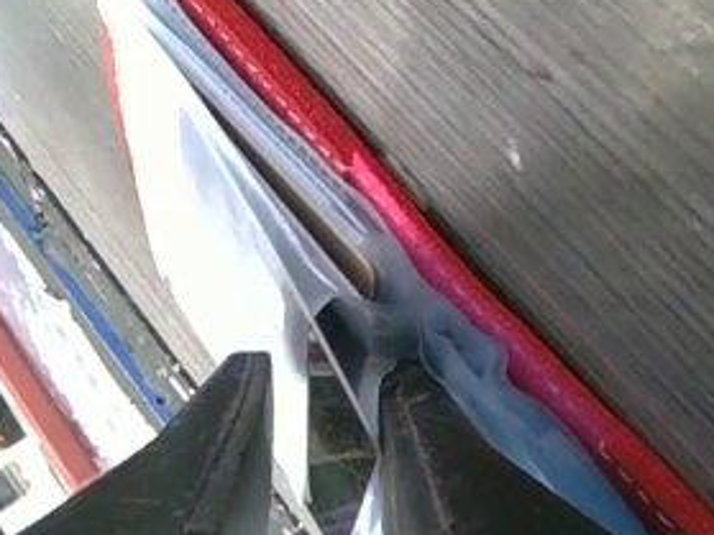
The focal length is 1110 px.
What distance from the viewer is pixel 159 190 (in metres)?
0.180

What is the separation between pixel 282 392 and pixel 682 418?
74 millimetres

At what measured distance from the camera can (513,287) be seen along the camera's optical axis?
12.2 centimetres

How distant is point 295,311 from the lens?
15.0 centimetres

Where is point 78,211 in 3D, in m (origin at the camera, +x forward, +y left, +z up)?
(0.327, 0.083, 0.017)

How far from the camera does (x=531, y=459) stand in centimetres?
12.3

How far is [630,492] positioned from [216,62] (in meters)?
0.074

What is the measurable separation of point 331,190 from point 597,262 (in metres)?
0.042

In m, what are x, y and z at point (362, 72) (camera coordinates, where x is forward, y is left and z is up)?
(0.124, -0.001, 0.022)

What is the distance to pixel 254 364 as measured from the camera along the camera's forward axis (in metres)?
0.138

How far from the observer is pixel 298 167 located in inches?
5.53

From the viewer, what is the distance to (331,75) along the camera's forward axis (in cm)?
13.0

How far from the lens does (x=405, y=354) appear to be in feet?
0.454

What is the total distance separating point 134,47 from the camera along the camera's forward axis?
158 mm

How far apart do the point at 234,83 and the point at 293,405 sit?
50mm

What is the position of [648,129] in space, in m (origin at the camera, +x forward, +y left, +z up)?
(0.087, -0.023, 0.011)
